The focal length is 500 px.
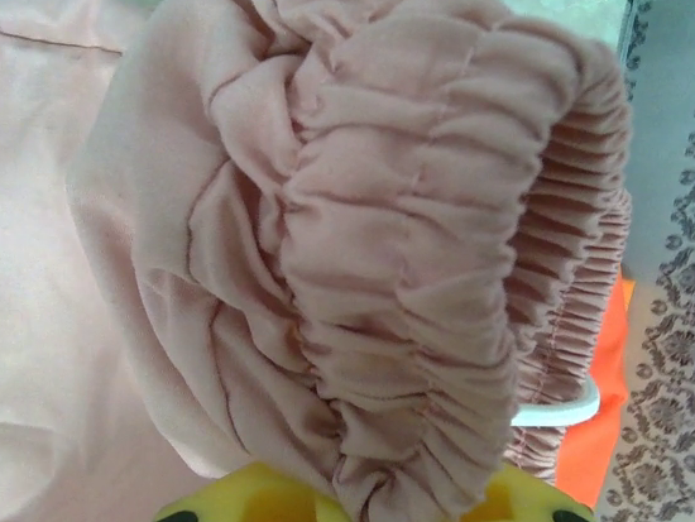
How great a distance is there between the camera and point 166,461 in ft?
0.999

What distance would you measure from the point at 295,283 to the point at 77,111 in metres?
0.250

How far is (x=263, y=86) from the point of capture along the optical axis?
76 mm

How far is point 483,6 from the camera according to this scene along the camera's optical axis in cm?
6.7

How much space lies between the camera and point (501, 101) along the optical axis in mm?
63

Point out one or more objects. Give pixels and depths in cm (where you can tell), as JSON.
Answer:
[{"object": "gathered elastic waistband", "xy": [370, 214], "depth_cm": 6.6}, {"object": "white drawstring", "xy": [560, 406]}]

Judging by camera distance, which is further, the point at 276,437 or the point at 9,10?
the point at 9,10

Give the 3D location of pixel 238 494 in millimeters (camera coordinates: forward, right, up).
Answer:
(67, -15, -32)

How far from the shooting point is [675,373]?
409mm

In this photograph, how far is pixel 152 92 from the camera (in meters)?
0.087

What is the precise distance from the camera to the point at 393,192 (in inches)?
2.61

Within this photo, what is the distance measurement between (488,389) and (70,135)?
272 millimetres

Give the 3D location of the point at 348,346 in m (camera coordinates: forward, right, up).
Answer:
(0.069, 0.000, -0.012)

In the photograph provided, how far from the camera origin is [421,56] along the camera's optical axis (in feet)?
0.217

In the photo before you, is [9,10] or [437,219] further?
[9,10]

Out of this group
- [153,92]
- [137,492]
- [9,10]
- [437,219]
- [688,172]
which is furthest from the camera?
[688,172]
